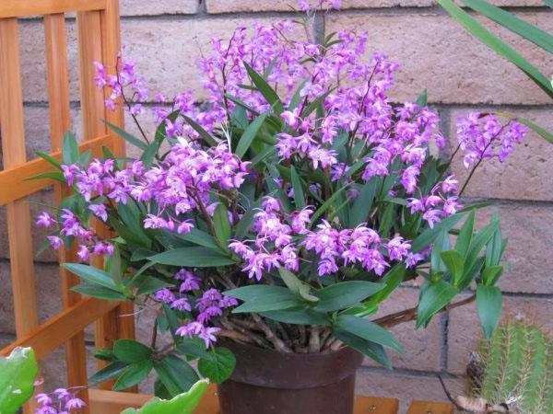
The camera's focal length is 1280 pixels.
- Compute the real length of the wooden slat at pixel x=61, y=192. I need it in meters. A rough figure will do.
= 0.58
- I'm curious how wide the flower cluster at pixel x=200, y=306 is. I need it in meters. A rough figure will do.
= 0.08
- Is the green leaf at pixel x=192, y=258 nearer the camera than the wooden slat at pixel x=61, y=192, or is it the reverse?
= green leaf
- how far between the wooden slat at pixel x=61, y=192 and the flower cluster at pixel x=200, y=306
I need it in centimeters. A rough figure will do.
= 35
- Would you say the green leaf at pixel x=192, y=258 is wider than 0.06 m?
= no
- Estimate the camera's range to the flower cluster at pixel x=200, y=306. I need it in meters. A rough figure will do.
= 1.64
